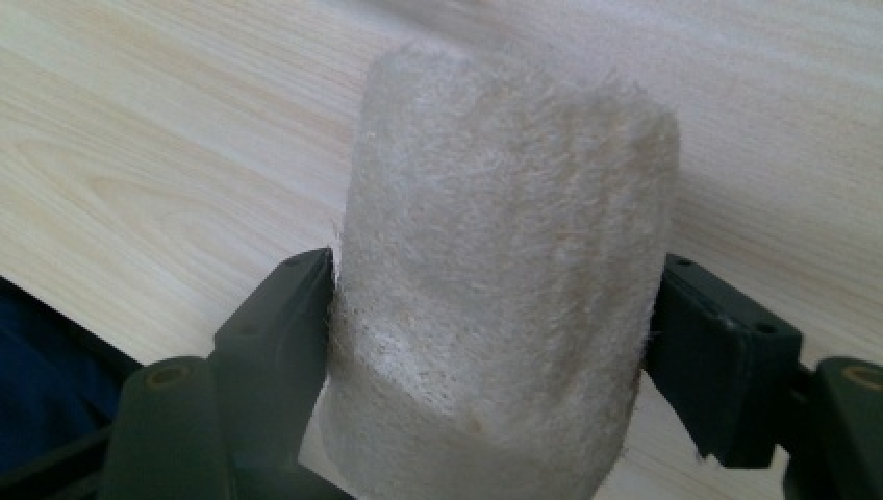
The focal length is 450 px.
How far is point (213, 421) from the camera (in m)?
0.056
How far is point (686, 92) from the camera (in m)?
0.118
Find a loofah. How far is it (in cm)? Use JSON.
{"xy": [513, 186], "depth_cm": 6.4}
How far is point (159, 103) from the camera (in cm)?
16.7
